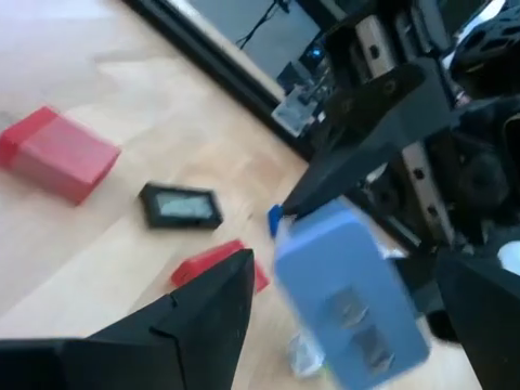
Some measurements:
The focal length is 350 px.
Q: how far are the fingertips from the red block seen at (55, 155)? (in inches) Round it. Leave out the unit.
8
